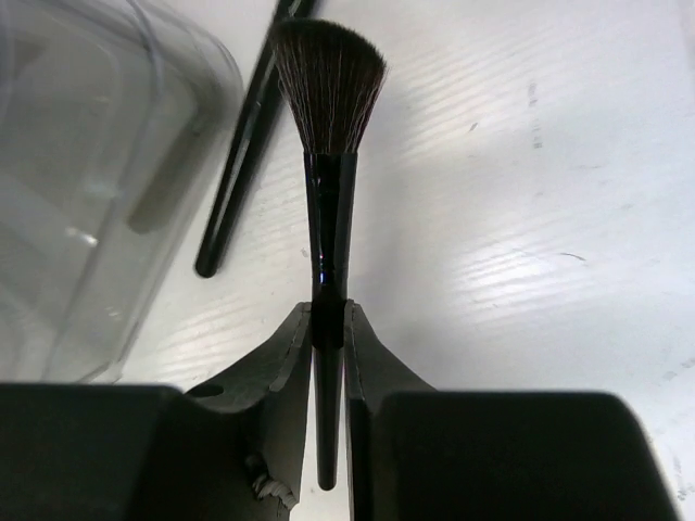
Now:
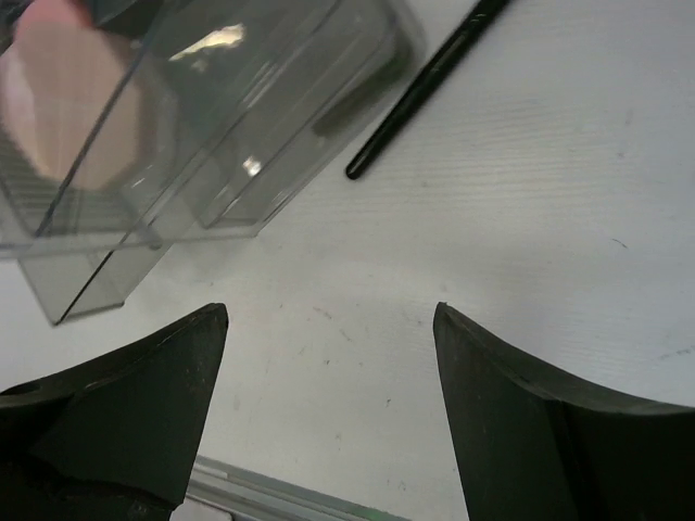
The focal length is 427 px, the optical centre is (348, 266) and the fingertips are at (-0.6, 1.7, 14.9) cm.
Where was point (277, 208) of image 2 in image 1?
[130, 337]
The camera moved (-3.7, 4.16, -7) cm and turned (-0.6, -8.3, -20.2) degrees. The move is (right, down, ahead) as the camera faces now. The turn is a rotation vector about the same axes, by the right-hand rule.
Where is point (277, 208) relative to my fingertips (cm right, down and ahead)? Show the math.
Match in image 1: (130, 337)
Lens distortion: small
With the camera's turn undone = (130, 337) rotated by (0.6, 8.3, 20.2) degrees = (193, 264)
Shift in x = 193 - 277 = -84 px
Pixels from centre = 193 - 348 = -155 px
Depth = (focal length * move right - pixels from centre * move ahead) / shift = (427 * (-3.7) - (-155) * (-7)) / (-84) = (-1579.9 - 1085) / (-84) = -2664.9 / (-84) = 31.7 cm
Right of the camera = (x - centre x) * depth / focal length = (277 - 348) * 31.7 / 427 = -5.3 cm
Down from the camera = (y - centre y) * depth / focal length = (208 - 266) * 31.7 / 427 = -4.3 cm
From the fingertips = (right, down, depth) - fingertips = (-5.3, -4.3, 31.7) - (-0.6, 1.7, 14.9) = (-4.7, -6.0, 16.8) cm
Would the fingertips close on that exact spot? no
